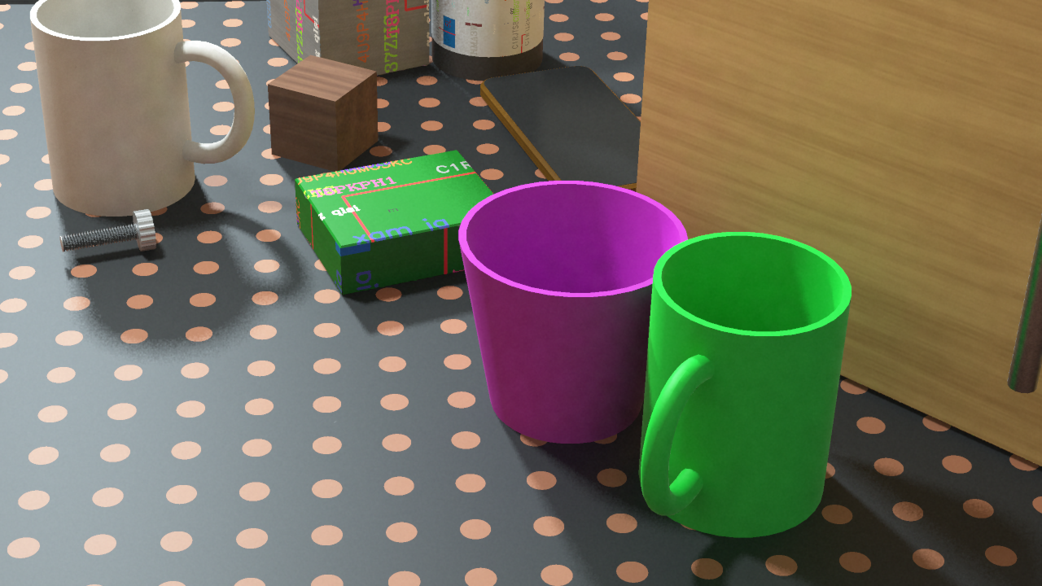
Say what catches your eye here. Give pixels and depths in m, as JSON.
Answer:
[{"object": "mug", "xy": [125, 102], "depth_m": 0.844}]

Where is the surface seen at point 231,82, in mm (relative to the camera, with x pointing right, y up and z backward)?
(-138, 101, -855)

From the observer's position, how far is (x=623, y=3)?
1.111 meters

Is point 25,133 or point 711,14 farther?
point 25,133

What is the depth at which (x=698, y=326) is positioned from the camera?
63.8cm

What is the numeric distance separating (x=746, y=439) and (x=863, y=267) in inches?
4.70

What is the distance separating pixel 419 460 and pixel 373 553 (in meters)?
0.059

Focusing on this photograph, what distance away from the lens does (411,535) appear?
0.677 metres

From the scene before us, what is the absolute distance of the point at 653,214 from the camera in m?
0.736

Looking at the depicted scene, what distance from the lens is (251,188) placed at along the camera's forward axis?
902mm

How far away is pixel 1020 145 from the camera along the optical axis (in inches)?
26.21

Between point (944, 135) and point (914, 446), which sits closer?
point (944, 135)

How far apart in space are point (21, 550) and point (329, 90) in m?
0.325

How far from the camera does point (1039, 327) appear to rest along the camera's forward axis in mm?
651

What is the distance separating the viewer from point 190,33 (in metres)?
1.058

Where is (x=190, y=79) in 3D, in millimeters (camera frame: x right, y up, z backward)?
(-186, 120, -1006)

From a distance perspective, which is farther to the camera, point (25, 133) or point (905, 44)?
point (25, 133)
